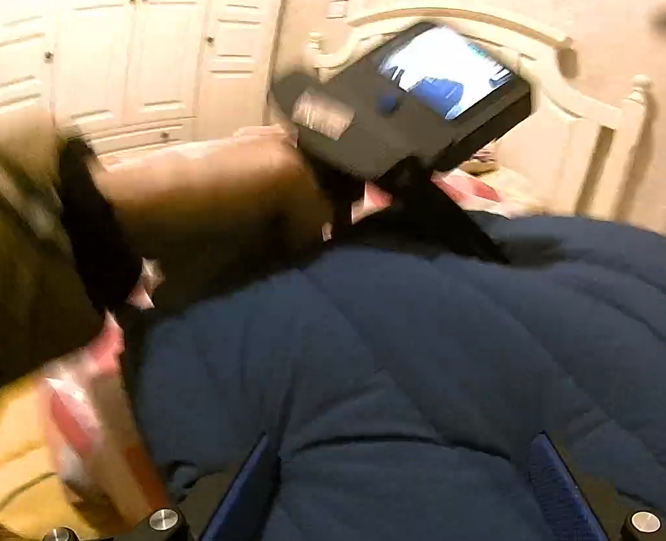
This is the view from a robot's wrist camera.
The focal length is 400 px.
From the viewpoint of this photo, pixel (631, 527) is 5 centimetres away.
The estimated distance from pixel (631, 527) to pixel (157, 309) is 18 centimetres.
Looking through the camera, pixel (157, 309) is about 16 centimetres away.
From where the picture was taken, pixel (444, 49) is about 20 centimetres away.
